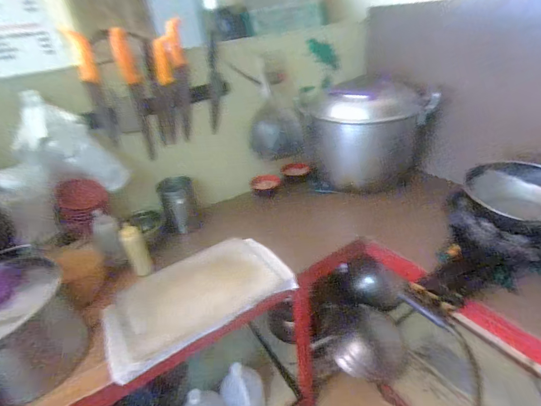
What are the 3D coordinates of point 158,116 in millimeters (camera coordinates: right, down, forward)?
(-339, -262, 958)

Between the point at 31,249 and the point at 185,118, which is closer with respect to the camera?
the point at 31,249

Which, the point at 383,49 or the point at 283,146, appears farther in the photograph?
the point at 383,49

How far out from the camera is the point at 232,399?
1.057 metres

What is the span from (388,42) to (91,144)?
1071 millimetres

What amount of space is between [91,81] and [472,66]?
3.820 feet

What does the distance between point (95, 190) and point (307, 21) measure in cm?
92.5

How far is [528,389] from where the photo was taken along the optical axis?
1.112m

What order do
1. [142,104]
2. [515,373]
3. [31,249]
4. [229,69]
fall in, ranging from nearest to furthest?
1. [31,249]
2. [142,104]
3. [229,69]
4. [515,373]

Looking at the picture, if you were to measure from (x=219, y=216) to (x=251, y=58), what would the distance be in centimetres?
55.9

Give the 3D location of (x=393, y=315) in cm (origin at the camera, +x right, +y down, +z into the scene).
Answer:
(54.0, 49.6, 139.0)

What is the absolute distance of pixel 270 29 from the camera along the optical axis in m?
1.079

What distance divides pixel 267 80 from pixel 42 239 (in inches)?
32.31

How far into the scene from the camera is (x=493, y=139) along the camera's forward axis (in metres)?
1.120

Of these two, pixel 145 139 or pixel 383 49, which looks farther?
pixel 383 49

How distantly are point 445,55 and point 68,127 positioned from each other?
119.3cm

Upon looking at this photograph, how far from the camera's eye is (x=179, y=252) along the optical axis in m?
1.032

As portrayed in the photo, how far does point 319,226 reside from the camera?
4.346 ft

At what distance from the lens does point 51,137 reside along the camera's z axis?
782 millimetres

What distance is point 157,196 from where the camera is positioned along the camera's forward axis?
1.028 metres

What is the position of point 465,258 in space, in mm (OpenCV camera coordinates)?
(506, 143, 819)

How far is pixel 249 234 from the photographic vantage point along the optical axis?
48.76 inches

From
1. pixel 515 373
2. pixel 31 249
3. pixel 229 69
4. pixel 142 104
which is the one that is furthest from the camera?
pixel 515 373
